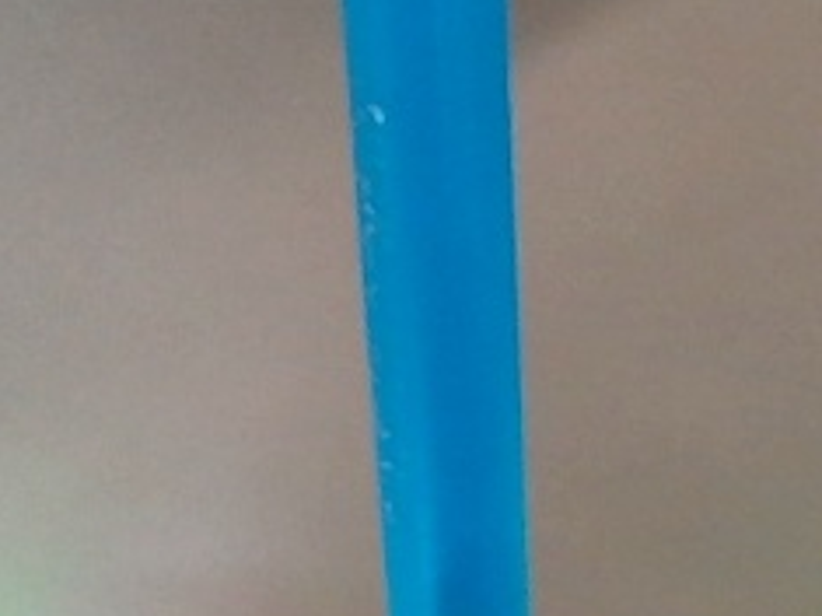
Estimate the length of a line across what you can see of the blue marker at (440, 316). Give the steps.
Real span ≈ 1.5 cm
Opposite edges: (364, 320), (517, 312)
Span in pixels = √((517 − 364)² + (320 − 312)²) = 153 px
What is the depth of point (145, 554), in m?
0.61
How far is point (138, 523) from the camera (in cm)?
58.3
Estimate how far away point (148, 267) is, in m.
0.42
